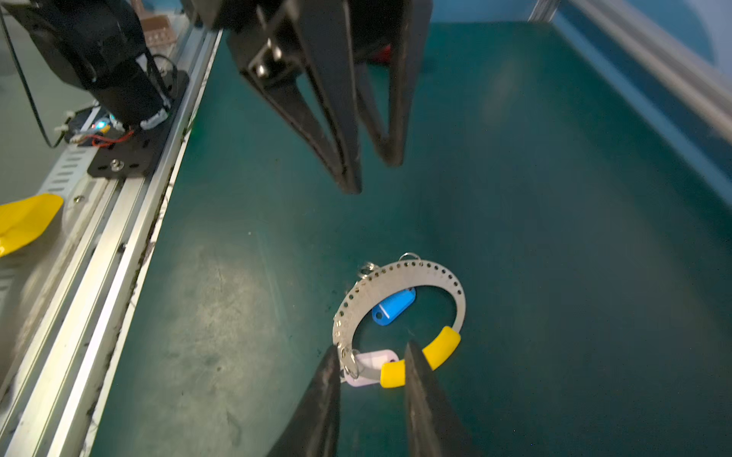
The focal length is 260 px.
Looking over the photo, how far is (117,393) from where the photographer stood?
21.3 centimetres

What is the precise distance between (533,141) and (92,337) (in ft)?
1.873

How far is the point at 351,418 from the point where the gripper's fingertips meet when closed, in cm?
15.8

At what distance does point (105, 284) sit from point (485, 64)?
25.42 inches

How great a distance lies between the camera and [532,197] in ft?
1.106

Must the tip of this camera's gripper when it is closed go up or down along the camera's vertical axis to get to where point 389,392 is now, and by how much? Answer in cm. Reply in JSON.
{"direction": "down", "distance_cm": 9.3}

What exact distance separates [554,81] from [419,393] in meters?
0.600

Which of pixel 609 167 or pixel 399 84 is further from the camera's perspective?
pixel 609 167

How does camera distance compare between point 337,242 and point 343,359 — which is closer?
point 343,359

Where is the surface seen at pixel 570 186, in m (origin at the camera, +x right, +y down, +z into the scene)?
(0.279, -0.035, 0.351)

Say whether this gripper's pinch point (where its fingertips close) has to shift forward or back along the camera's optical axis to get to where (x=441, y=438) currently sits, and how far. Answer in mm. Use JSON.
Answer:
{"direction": "back", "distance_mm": 36}

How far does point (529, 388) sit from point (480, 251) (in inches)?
4.93

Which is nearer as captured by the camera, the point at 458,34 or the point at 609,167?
the point at 609,167

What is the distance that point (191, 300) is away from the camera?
25.3 centimetres

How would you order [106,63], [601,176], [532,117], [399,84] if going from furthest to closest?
[532,117] > [601,176] > [106,63] > [399,84]

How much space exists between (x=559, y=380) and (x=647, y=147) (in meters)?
0.394

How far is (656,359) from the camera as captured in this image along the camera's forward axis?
0.245 m

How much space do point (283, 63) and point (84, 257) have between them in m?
0.321

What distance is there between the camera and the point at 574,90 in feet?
1.550

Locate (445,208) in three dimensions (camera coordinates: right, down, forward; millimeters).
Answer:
(99, -7, 322)

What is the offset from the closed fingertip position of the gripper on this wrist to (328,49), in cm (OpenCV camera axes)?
(-1.5, -10.8, 0.0)

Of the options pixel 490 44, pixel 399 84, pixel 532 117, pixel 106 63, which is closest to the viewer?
pixel 399 84

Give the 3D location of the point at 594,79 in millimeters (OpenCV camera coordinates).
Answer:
(440, -242, 494)

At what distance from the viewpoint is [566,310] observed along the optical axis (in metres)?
0.264

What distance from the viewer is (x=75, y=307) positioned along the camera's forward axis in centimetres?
24.5

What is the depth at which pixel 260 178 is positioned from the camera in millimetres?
333

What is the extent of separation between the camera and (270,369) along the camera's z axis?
22.6cm
